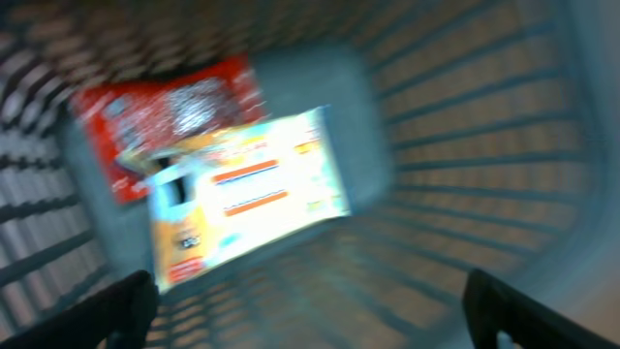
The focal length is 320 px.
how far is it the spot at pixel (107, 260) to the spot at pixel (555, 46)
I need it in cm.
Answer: 41.9 cm
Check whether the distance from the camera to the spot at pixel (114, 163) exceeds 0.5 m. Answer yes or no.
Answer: no
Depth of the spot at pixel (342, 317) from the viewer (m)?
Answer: 0.222 m
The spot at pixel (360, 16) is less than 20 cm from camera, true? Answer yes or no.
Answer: no
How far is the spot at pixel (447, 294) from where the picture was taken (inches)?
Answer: 8.4 in
